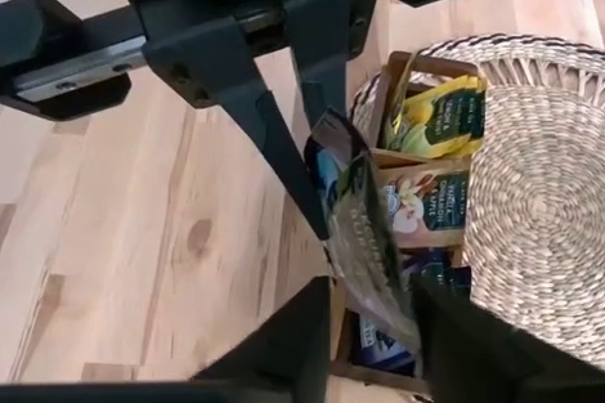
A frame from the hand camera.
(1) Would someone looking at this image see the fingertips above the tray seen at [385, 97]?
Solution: no
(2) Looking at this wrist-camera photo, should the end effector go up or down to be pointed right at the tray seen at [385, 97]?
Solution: up
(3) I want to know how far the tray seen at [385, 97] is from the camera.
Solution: about 12.8 inches
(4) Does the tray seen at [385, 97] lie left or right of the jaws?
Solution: right
